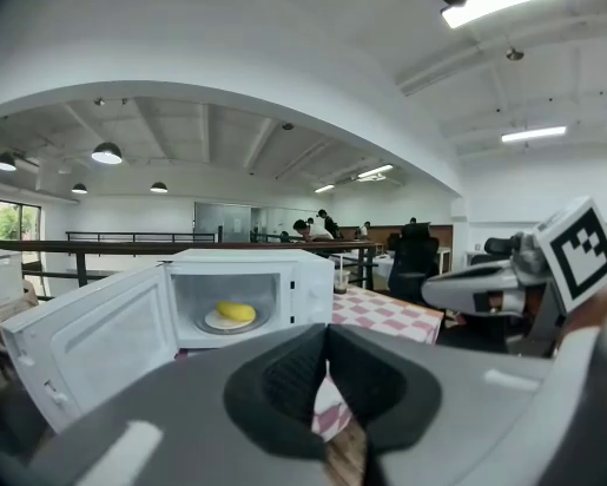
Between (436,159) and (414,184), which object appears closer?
(436,159)

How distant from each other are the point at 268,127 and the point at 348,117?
2545 mm

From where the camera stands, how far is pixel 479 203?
3239 mm

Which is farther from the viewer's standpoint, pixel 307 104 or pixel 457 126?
pixel 457 126

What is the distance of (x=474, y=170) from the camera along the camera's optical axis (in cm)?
326.5

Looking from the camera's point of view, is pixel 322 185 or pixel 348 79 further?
pixel 322 185

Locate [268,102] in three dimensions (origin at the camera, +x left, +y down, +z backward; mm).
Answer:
(322, -1180, -1250)

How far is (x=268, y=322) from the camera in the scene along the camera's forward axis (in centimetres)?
52.0

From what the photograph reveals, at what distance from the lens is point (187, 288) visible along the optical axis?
574 mm

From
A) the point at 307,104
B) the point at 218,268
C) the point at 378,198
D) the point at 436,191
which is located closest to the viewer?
the point at 218,268

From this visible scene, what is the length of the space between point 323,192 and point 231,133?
11.235ft

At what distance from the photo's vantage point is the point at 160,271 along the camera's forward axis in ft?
1.160

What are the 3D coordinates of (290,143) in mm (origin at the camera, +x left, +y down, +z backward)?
(377, -2616, -4295)

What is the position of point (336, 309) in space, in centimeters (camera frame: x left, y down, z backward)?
(-14.0, 29.2, -74.1)

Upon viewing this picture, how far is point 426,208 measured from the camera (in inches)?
173.29

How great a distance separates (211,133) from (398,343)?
202.40 inches

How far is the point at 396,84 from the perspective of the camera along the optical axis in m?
2.118

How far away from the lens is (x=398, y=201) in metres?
4.957

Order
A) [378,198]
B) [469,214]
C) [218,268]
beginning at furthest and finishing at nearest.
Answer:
1. [378,198]
2. [469,214]
3. [218,268]

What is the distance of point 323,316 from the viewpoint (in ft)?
1.531

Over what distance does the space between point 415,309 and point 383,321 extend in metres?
0.214

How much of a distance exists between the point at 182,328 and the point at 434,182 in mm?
4076

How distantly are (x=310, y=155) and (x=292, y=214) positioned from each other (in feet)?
7.052
